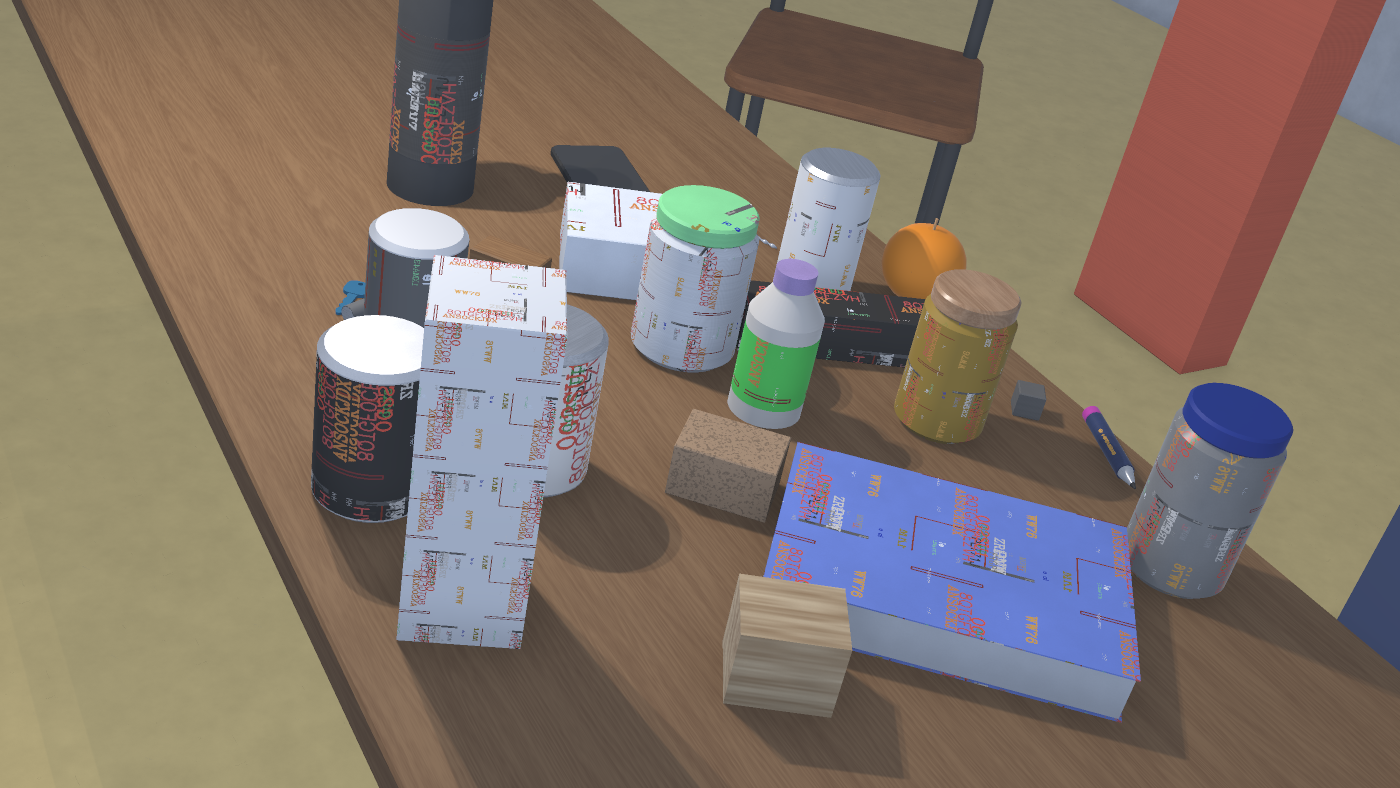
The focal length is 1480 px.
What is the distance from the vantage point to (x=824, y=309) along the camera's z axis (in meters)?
1.162

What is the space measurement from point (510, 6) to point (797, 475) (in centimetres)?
95.1

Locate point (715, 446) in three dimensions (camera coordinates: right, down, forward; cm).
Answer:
(1.0, 3.5, 97.8)

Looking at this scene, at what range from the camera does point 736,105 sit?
100.21 inches

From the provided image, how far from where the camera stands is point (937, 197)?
2.554 meters

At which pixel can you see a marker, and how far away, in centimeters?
(1109, 445), 112.3 centimeters

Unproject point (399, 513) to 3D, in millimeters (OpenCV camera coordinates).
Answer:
(-185, 74, 914)

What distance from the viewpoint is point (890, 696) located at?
866 millimetres

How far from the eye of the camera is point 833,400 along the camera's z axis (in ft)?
3.704

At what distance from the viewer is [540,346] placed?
73.3cm

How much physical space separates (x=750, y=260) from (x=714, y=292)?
36mm

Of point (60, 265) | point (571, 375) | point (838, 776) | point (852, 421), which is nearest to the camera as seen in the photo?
point (838, 776)

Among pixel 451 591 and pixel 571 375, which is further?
pixel 571 375

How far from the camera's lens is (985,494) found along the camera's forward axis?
0.997 meters

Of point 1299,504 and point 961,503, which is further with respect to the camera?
point 1299,504

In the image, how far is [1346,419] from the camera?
2848mm

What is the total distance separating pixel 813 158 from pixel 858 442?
25.5cm

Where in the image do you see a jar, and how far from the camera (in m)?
(957, 356), 1.059 m

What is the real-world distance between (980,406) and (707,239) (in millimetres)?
235
